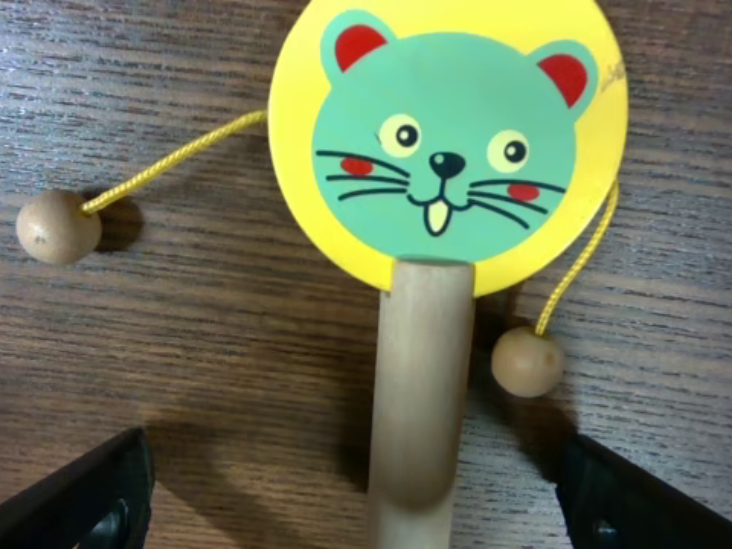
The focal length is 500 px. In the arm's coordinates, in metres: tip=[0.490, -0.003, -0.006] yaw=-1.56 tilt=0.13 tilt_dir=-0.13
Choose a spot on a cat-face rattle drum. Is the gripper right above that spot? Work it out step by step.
Cat-face rattle drum: pixel (449, 104)
Going straight down, the gripper lands at: (363, 454)
Error right in the image ≈ 0.012 m
Error up in the image ≈ 0.064 m
Image right, in the arm's axes = (cos(yaw), sin(yaw)) = (cos(-1.56), sin(-1.56)) = (0.011, -1.000)
Image up, in the arm's axes = (-sin(yaw), cos(yaw)) = (1.000, 0.011)
Move = error right × image right + error up × image up = 0.012 × (0.011, -1.000) + 0.064 × (1.000, 0.011) = (0.064, -0.011) m
New position = tip + move = (0.490, -0.003) + (0.064, -0.011) = (0.554, -0.014) m
Distance to move = √(0.064² + (-0.011)²) = 0.065 m
Lined up (within 0.02 m)? 0.065 ≥ 0.02, so no
